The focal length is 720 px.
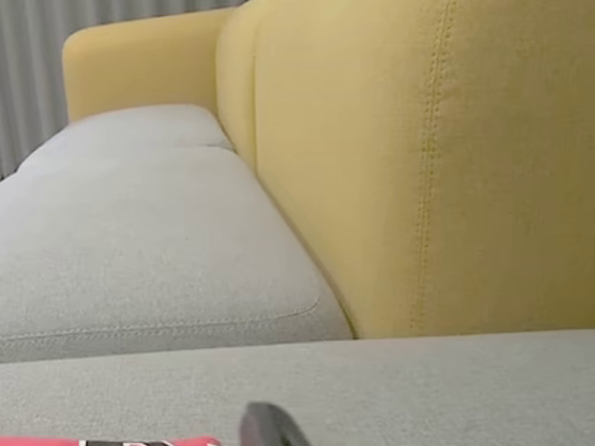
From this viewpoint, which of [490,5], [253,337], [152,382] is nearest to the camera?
[152,382]

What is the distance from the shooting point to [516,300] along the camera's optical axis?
67.1cm

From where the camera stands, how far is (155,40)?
113.60 inches

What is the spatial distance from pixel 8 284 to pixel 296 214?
0.491m

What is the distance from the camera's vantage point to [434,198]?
2.155ft

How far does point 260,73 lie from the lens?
1.615 m

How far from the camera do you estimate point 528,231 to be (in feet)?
2.153

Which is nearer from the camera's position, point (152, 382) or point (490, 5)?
point (152, 382)

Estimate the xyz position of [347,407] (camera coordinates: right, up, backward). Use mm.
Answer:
(29, -102, -414)

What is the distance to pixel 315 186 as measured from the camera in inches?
38.61

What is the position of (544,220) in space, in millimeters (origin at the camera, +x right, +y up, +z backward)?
(189, -3, -655)

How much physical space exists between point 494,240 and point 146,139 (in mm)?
1340

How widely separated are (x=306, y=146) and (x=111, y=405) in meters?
0.681

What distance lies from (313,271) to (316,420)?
43.4 cm

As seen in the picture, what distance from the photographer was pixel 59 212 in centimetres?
103.1

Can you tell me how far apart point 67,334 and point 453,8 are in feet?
1.371

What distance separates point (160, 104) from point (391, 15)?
2320 mm

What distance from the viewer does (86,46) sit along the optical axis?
2.906 metres

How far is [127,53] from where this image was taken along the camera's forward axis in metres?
2.898

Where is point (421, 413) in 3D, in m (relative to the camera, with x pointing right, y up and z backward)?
(0.067, -0.103, -0.409)

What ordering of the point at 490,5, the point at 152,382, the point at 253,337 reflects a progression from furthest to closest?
1. the point at 253,337
2. the point at 490,5
3. the point at 152,382
